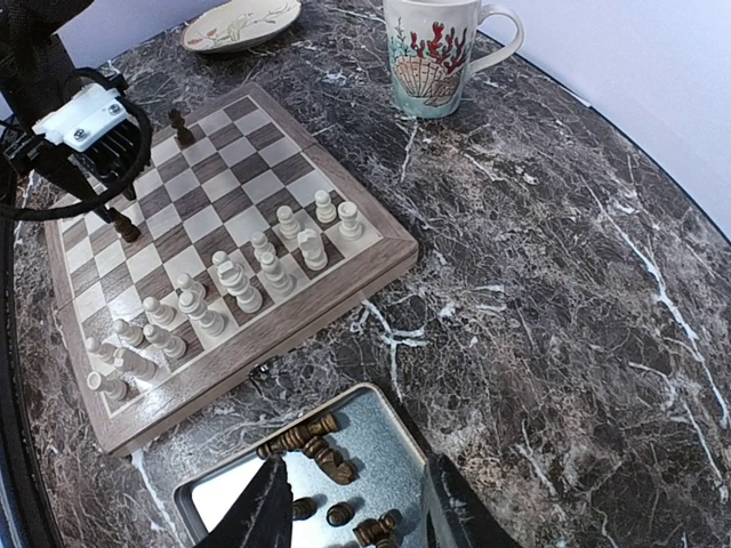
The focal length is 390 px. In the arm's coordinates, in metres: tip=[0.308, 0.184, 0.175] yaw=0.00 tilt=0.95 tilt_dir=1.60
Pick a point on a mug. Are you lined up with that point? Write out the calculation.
Mug: pixel (432, 33)
Where the gripper would land, going straight down: (368, 473)
Offset right in the picture: about 0.065 m
Offset up in the picture: about 0.326 m
Picture right, in the arm's axes = (cos(yaw), sin(yaw)) = (cos(0.00), sin(0.00)) = (1.000, 0.000)
Picture up, in the arm's axes = (-sin(yaw), cos(yaw)) = (0.000, 1.000)
Move = offset right * picture right + offset up * picture up = 0.065 * (1.000, 0.000) + 0.326 * (0.000, 1.000) = (0.065, 0.326) m
New position = tip + move = (0.308, 0.184) + (0.065, 0.326) = (0.373, 0.510) m
Length of the move = sqrt(0.065^2 + 0.326^2) = 0.332 m
Lined up (within 0.02 m)? 0.332 >= 0.02, so no
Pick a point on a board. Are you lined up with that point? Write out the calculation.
Board: pixel (209, 193)
Where the gripper would land, going straight down: (368, 473)
Offset right in the picture: about -0.137 m
Offset up in the picture: about 0.223 m
Picture right, in the arm's axes = (cos(yaw), sin(yaw)) = (cos(0.00), sin(0.00)) = (1.000, 0.000)
Picture up, in the arm's axes = (-sin(yaw), cos(yaw)) = (0.000, 1.000)
Move = offset right * picture right + offset up * picture up = -0.137 * (1.000, 0.000) + 0.223 * (0.000, 1.000) = (-0.137, 0.223) m
New position = tip + move = (0.308, 0.184) + (-0.137, 0.223) = (0.171, 0.407) m
Length of the move = sqrt((-0.137)^2 + 0.223^2) = 0.262 m
Lined up (within 0.02 m)? 0.262 >= 0.02, so no
